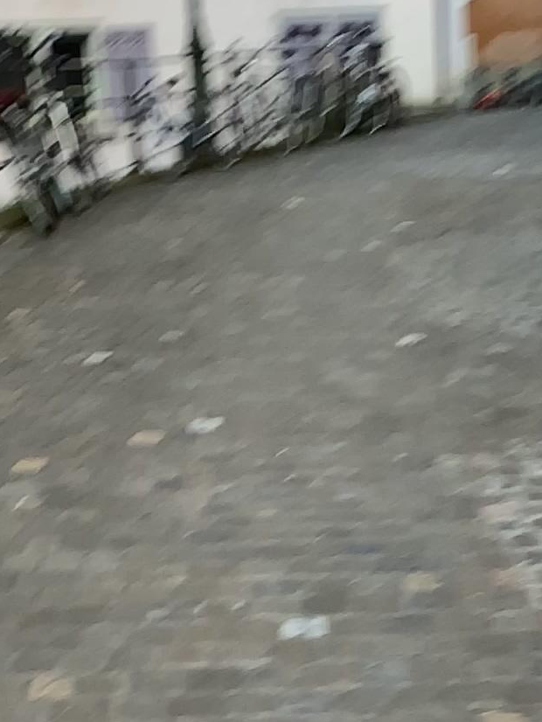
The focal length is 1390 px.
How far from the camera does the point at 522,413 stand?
4290mm

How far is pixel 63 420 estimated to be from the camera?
4.38 metres

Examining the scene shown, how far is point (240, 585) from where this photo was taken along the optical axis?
3.11 meters

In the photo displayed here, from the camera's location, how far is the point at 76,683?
268cm

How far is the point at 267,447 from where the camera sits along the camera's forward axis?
13.3 ft

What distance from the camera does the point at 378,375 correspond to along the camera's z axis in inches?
189

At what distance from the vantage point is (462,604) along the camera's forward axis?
9.70 ft

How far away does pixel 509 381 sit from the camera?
466cm
